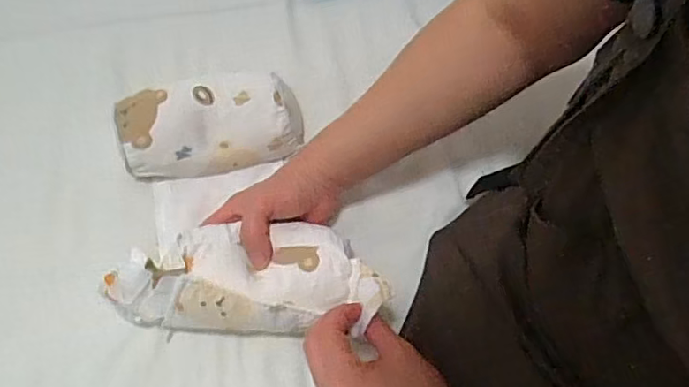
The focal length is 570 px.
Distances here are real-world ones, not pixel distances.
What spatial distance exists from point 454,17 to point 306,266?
214 mm

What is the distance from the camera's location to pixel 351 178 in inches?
18.27

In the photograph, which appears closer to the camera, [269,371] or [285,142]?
[269,371]

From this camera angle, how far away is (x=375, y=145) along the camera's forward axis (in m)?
0.45

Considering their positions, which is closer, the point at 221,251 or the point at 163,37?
the point at 221,251

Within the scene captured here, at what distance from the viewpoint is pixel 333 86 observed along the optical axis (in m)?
0.57

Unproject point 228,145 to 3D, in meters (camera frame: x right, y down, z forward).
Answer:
(-0.102, -0.042, 0.499)

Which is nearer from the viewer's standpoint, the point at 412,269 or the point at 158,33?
the point at 412,269

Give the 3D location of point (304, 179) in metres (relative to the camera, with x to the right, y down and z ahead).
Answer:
(-0.032, -0.011, 0.447)

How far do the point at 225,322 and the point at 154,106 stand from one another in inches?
7.64

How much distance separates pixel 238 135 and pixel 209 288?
14.6cm

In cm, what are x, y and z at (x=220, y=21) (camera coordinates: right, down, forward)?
(-12.8, -17.8, 58.8)

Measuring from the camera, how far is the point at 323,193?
1.500 feet

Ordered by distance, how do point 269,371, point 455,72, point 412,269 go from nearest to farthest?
point 455,72 < point 269,371 < point 412,269

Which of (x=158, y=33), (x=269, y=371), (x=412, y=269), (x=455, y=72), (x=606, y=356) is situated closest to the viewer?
(x=606, y=356)

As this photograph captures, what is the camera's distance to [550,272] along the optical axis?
35.1cm

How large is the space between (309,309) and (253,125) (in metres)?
0.17

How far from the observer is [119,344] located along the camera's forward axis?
458mm

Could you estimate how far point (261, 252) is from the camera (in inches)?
17.16

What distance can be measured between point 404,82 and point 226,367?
10.47 inches

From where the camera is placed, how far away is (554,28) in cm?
38.5

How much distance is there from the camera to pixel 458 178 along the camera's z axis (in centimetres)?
52.5

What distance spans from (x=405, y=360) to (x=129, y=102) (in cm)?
31.6
